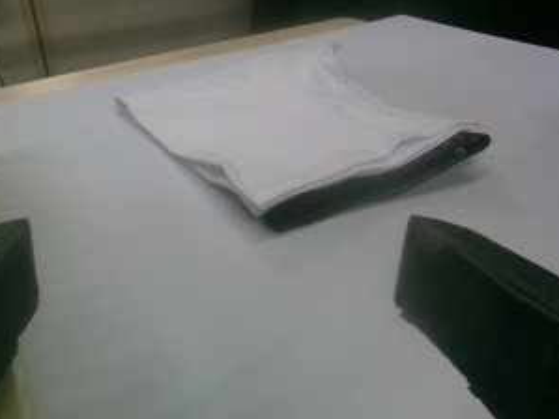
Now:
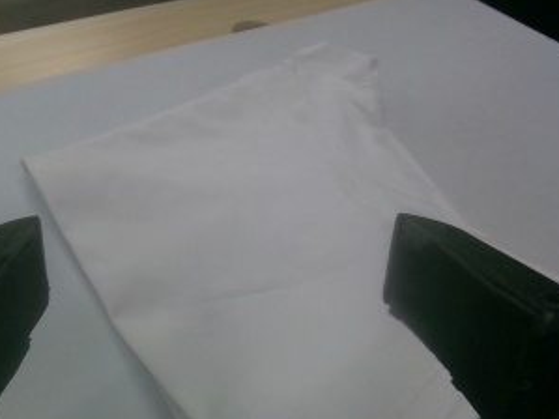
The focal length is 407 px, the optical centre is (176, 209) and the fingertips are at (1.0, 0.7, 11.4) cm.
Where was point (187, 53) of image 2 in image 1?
[211, 56]
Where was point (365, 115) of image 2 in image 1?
[330, 70]
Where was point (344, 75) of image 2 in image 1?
[315, 53]
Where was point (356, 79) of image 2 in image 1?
[322, 54]
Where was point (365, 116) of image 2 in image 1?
[330, 71]
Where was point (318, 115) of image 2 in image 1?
[298, 73]
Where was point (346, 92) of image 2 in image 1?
[316, 60]
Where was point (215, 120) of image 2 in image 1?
[232, 80]
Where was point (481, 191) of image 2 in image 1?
[419, 103]
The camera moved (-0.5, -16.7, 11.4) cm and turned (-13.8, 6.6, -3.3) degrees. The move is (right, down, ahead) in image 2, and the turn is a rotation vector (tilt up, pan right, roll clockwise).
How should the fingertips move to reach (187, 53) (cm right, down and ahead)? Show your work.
In image 1: (211, 56)
Lens distortion: small
Corrected for the turn = (211, 56) rotated by (13.8, -6.6, 3.3) degrees = (178, -67)
Parallax in y = -67 - 53 = -120 px
Pixels from centre = -67 - 209 = -276 px
Depth = (focal length * move down - pixels from centre * move ahead) / parallax = (407 * (-16.7) - (-276) * 11.4) / (-120) = (-6796.9 - (-3146.4)) / (-120) = -3650.5 / (-120) = 30.4 cm
Right of the camera = (x - centre x) * depth / focal length = (187 - 176) * 30.4 / 407 = 0.8 cm
Down from the camera = (y - centre y) * depth / focal length = (53 - 209) * 30.4 / 407 = -11.7 cm
From the fingertips = (right, down, depth) - fingertips = (0.8, -11.7, 30.4) - (1.0, 0.7, 11.4) = (-0.2, -12.4, 19.0) cm
Between the fingers? no
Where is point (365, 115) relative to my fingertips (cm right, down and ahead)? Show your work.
In image 1: (330, 70)
Lens distortion: small
Corrected for the turn = (330, 70) rotated by (13.8, -6.6, 3.3) degrees = (304, -34)
Parallax in y = -34 - 115 = -149 px
Pixels from centre = -34 - 209 = -243 px
Depth = (focal length * move down - pixels from centre * move ahead) / parallax = (407 * (-16.7) - (-243) * 11.4) / (-149) = (-6796.9 - (-2770.2)) / (-149) = -4026.7 / (-149) = 27.0 cm
Right of the camera = (x - centre x) * depth / focal length = (365 - 176) * 27.0 / 407 = 12.5 cm
Down from the camera = (y - centre y) * depth / focal length = (115 - 209) * 27.0 / 407 = -6.2 cm
From the fingertips = (right, down, depth) - fingertips = (12.5, -6.2, 27.0) - (1.0, 0.7, 11.4) = (11.5, -6.9, 15.6) cm
Between the fingers? no
